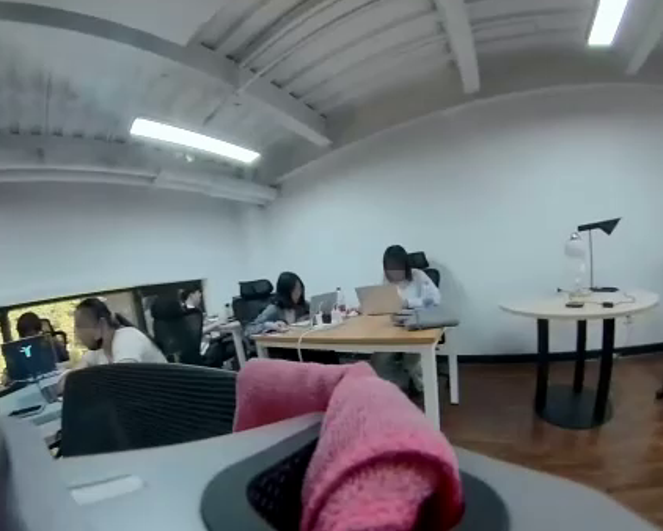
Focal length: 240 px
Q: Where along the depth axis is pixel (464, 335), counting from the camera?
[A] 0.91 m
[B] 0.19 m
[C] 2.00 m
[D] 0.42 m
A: C
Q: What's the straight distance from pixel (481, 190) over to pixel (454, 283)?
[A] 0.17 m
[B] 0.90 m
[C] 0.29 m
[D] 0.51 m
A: B
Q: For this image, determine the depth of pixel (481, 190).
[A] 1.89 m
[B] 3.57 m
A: A
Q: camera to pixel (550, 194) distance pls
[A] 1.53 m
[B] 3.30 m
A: A
